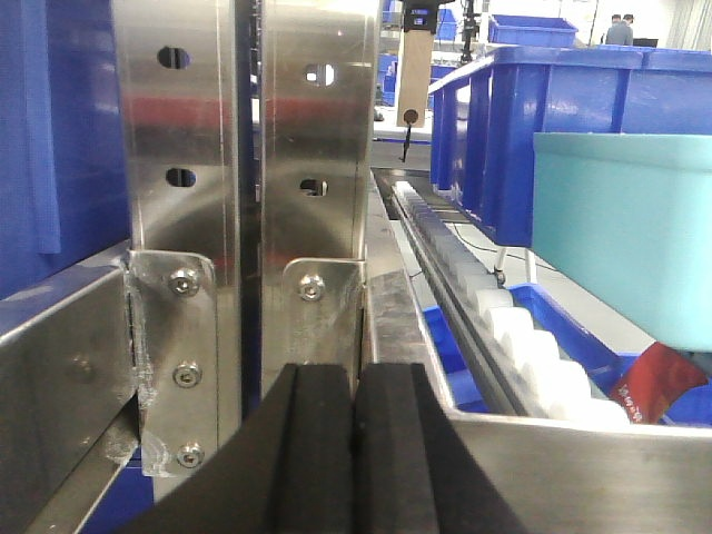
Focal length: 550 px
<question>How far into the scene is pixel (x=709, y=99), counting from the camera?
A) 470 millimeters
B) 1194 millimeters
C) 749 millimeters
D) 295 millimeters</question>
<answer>A</answer>
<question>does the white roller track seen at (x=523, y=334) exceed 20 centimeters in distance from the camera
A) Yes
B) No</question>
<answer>A</answer>
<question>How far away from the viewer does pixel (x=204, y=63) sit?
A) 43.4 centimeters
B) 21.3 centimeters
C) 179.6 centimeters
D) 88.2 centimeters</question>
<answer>B</answer>
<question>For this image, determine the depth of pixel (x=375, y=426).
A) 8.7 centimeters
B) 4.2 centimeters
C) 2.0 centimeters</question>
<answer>A</answer>
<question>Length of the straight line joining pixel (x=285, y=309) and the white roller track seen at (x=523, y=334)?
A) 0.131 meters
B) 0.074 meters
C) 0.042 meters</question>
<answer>A</answer>
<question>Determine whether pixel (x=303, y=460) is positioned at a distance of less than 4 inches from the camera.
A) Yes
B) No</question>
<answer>A</answer>
